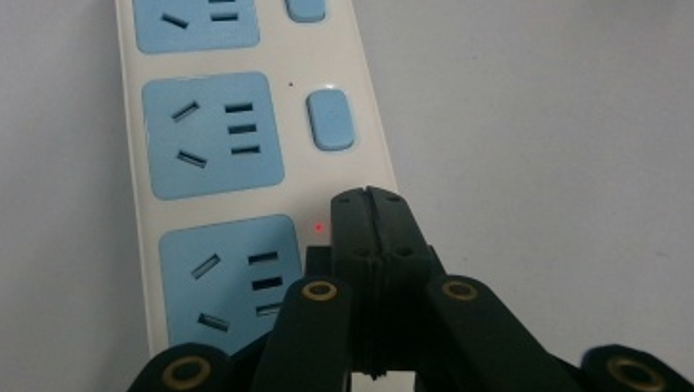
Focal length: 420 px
Question: Point x=52, y=65 farther than the white power strip located at x=140, y=65 by (cm)? Reply in plain English.
Answer: Close to 2.3 centimetres.

Question: Guess how far the small red light is from the lens. Use cm. Reply in plain English.
Answer: The camera is 11.3 centimetres from the small red light.

Question: Find the depth of point x=547, y=272. Use cm. Reply in plain English.
Answer: The depth is 15.8 centimetres.

Question: Please verify whether the lens is less than 10 centimetres from point x=423, y=306. (yes/no)
Answer: yes

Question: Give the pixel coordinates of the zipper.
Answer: I don't see any zipper in this image.

